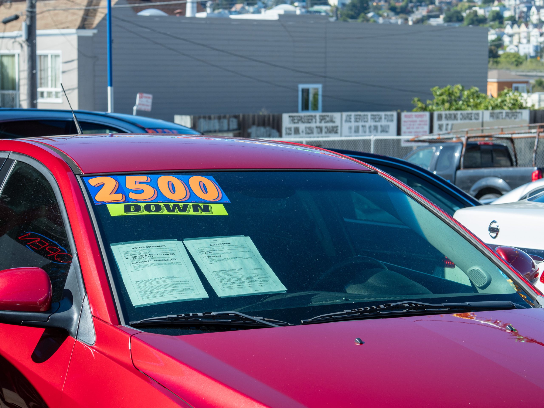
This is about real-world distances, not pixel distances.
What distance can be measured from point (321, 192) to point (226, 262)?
0.71 m

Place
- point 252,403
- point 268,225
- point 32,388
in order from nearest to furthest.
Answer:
point 252,403 < point 32,388 < point 268,225

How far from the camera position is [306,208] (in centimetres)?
272

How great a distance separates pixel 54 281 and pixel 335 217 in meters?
1.24

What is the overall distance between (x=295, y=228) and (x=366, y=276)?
0.34 m

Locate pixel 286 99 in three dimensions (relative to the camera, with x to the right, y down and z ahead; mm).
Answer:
(689, -4869, 30250)

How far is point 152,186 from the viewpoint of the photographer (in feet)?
7.97

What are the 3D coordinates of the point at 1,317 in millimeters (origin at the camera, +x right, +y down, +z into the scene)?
(-880, 369, 2113)

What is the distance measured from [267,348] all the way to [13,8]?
32218 millimetres

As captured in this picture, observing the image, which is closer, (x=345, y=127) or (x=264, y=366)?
(x=264, y=366)

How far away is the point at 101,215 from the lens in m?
2.27

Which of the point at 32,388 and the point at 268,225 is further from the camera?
the point at 268,225

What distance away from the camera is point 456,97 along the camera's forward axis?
97.3ft

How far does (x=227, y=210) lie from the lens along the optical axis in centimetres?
250

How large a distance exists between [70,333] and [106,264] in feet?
0.79

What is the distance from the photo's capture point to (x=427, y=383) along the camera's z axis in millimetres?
1715

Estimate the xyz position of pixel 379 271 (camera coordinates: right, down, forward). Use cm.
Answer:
(44, 28, 267)

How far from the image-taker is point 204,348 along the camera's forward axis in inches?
72.2

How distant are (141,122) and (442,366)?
541 centimetres

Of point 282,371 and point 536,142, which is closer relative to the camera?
point 282,371

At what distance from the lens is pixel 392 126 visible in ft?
85.9

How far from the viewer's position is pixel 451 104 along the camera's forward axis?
29375 millimetres

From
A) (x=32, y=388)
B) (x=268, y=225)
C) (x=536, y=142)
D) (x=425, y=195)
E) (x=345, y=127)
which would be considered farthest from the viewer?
(x=345, y=127)
